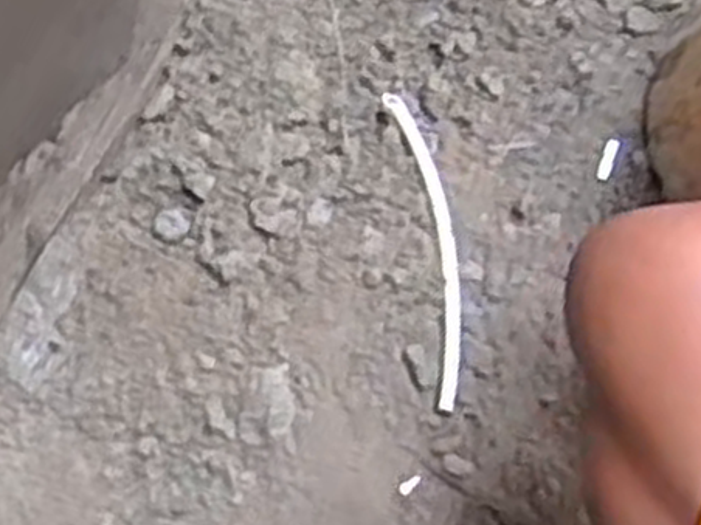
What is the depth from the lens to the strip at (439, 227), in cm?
81.5
